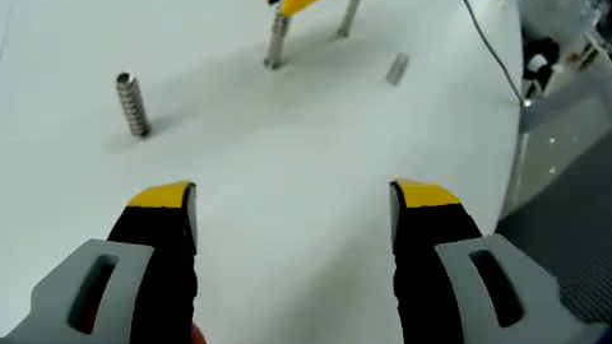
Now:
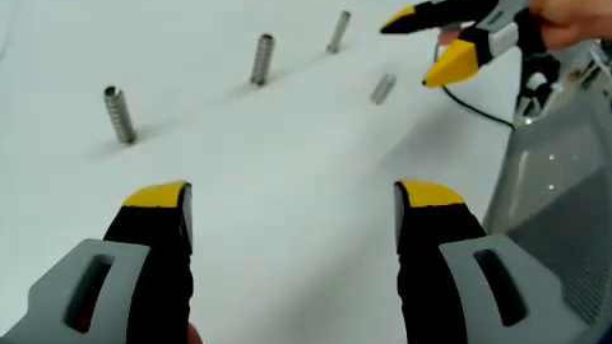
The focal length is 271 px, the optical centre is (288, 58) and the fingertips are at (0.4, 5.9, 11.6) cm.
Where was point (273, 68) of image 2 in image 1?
[285, 52]
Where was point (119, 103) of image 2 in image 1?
[132, 92]
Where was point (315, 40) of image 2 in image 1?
[325, 23]
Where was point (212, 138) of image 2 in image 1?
[228, 125]
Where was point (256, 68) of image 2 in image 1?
[270, 51]
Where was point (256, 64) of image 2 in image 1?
[270, 47]
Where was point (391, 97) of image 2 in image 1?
[405, 77]
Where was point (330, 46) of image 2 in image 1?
[341, 29]
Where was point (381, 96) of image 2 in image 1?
[396, 76]
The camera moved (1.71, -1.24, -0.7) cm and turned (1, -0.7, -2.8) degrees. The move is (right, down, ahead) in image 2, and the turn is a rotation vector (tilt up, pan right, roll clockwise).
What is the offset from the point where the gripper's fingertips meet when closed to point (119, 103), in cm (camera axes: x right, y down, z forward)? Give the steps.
Match in image 1: (132, 92)
Lens distortion: too large to triangulate
Estimated depth ≈ 15.7 cm
Right of the camera ≈ -11.6 cm
Down from the camera ≈ 3.1 cm
Offset = (right, down, depth) - fingertips = (-11.6, 3.1, 15.7) - (0.4, 5.9, 11.6) = (-12.0, -2.8, 4.1) cm
Would closing now pinch that exact spot? no
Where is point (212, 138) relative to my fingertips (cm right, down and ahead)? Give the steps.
Match in image 1: (228, 125)
Lens distortion: too large to triangulate
Estimated depth ≈ 21.2 cm
Right of the camera ≈ -6.4 cm
Down from the camera ≈ 6.6 cm
Offset = (right, down, depth) - fingertips = (-6.4, 6.6, 21.2) - (0.4, 5.9, 11.6) = (-6.8, 0.7, 9.6) cm
Would closing now pinch that exact spot? no
